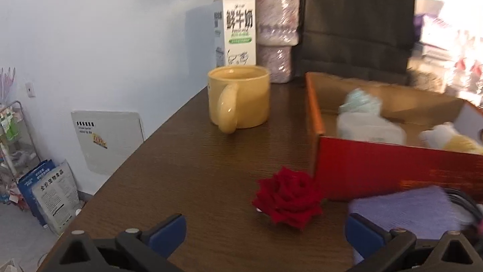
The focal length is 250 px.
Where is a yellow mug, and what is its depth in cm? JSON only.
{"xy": [238, 89], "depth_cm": 33.3}
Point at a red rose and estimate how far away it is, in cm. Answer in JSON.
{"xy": [288, 197], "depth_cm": 20.4}
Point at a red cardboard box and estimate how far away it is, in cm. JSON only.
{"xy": [348, 170], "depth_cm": 21.7}
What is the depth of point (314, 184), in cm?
21.4
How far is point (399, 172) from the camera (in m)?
0.21
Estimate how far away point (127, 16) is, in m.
0.64
